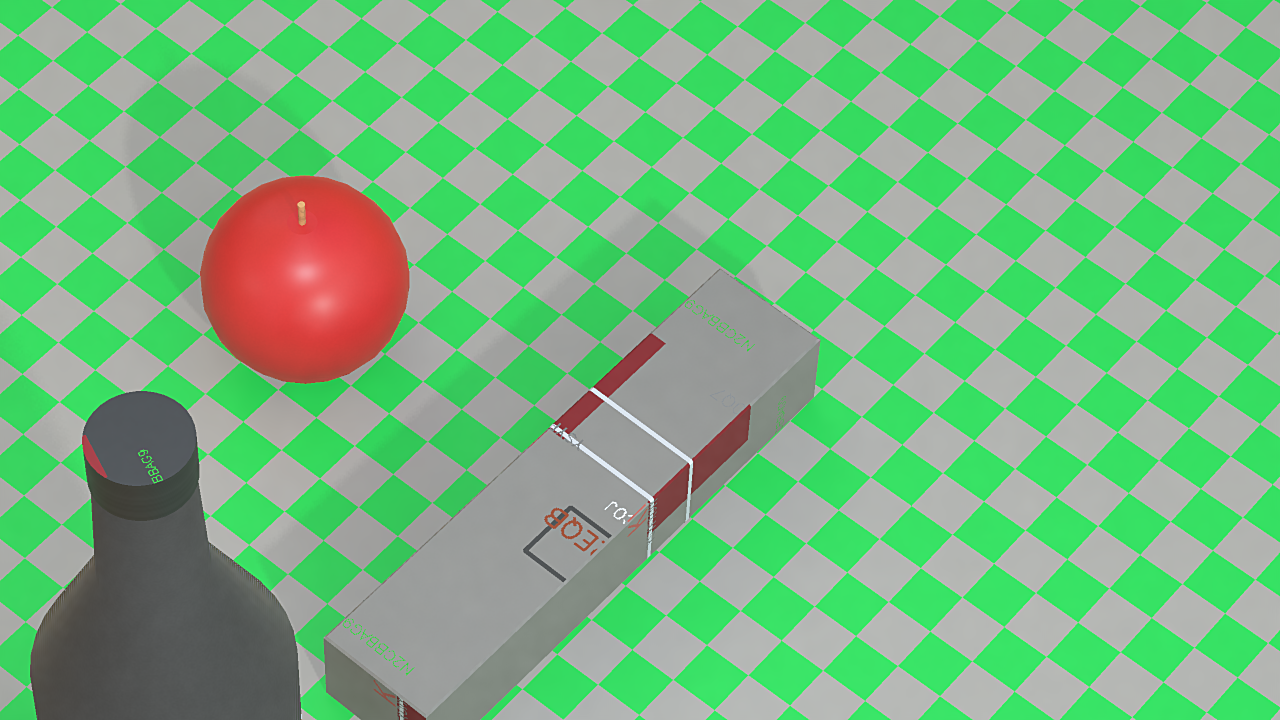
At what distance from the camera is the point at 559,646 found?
1464 millimetres

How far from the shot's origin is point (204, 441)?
4.941ft

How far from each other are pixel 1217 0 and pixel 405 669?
17.11 inches

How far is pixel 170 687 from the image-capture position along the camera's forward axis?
3.945 ft

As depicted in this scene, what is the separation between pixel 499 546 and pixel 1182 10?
36.7 cm

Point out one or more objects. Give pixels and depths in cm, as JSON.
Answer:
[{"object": "box", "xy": [575, 512], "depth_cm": 145.1}]

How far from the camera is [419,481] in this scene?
4.920 ft

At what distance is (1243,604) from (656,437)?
0.208m

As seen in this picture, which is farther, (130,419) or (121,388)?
(121,388)

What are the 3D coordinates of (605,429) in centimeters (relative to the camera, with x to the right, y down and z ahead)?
(-1.2, 2.3, 147.0)

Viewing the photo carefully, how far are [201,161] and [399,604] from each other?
226 millimetres

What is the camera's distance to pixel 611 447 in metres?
1.466

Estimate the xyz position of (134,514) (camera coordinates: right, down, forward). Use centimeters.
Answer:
(-13.3, 4.1, 114.9)

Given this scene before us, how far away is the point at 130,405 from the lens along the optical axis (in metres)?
1.152

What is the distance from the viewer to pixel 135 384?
1.519 m

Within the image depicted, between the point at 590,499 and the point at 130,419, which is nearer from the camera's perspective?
the point at 130,419

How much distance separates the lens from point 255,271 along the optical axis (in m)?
1.474
